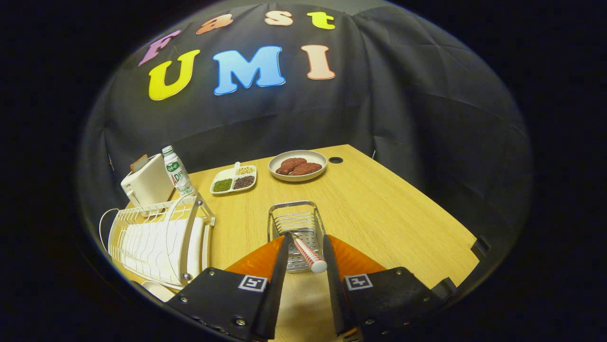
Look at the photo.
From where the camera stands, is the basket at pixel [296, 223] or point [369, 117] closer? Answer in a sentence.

From the camera's viewpoint, the closer of the basket at pixel [296, 223] and point [369, 117] is the basket at pixel [296, 223].

